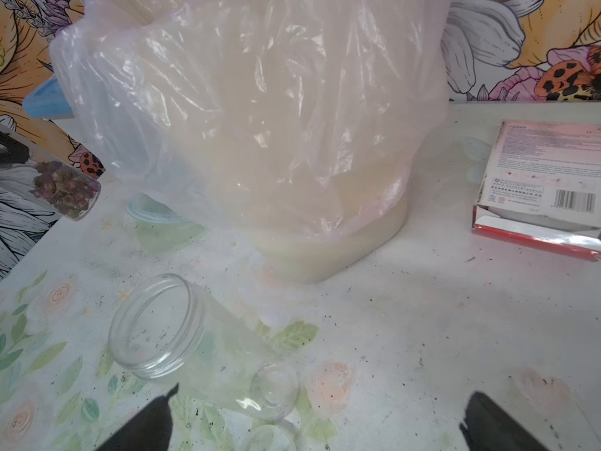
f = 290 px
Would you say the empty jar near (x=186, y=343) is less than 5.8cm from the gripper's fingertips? no
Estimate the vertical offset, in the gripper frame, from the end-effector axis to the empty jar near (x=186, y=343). 2.7cm down
